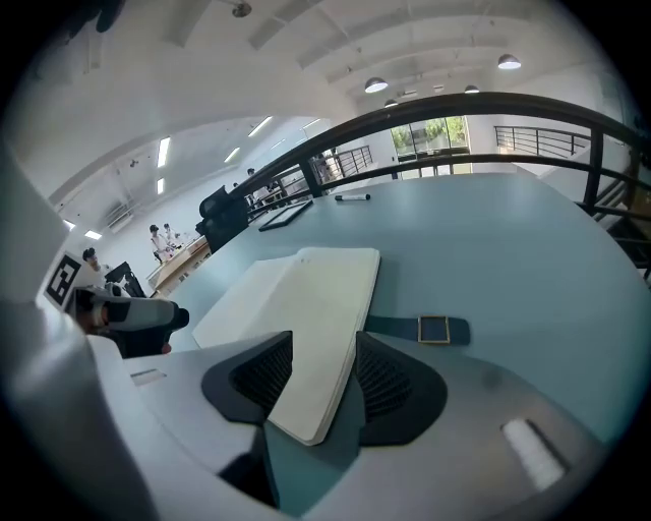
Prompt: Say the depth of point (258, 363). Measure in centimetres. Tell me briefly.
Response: Close to 6.1 centimetres.

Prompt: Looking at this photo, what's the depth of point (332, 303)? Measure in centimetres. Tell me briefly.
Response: That's 15.5 centimetres.

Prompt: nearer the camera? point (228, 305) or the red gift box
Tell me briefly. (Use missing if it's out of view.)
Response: missing

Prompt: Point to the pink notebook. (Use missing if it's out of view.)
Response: missing

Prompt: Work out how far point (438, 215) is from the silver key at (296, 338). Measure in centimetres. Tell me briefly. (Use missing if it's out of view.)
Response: missing

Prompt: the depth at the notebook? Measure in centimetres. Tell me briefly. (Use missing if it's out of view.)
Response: Somewhere near 16.2 centimetres.

